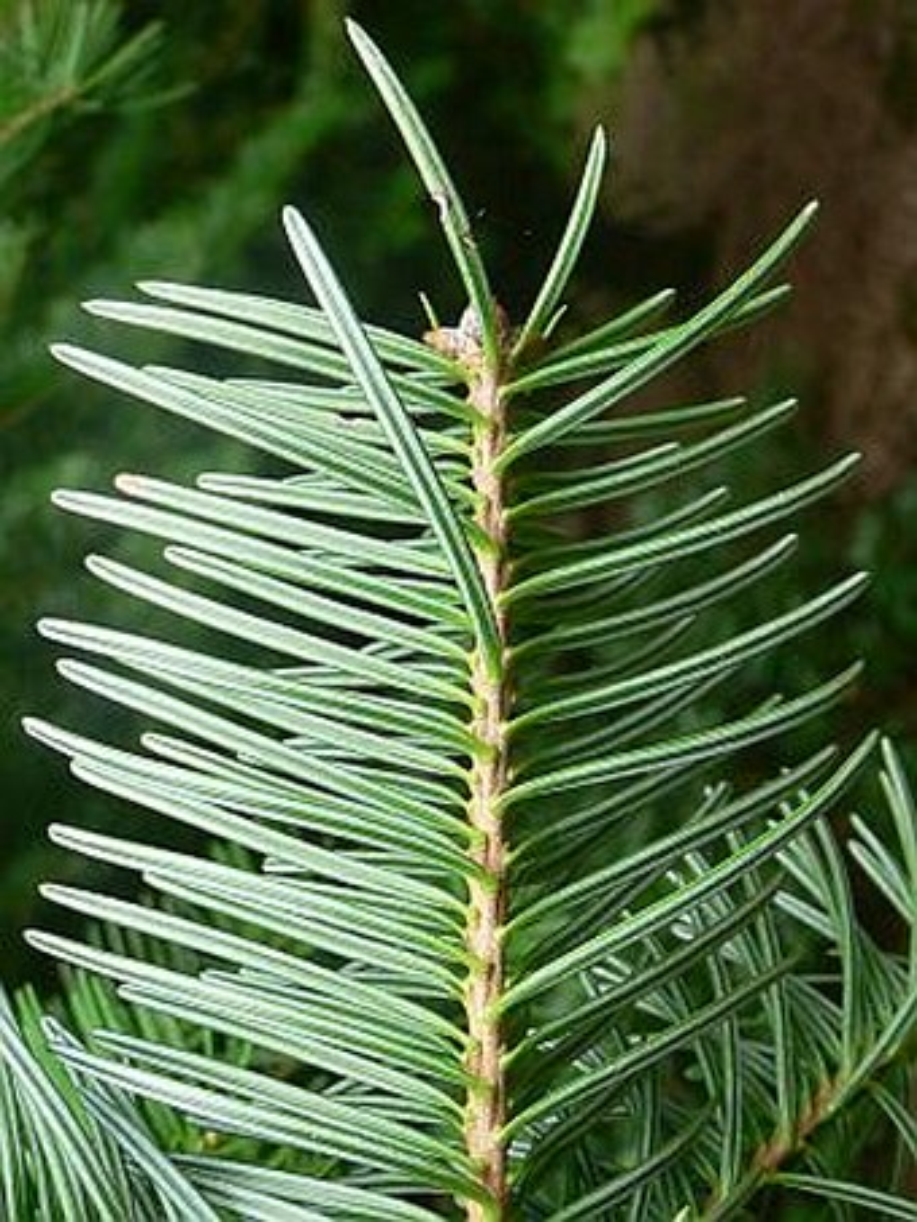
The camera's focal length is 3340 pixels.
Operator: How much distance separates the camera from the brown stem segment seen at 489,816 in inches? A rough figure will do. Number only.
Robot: 12
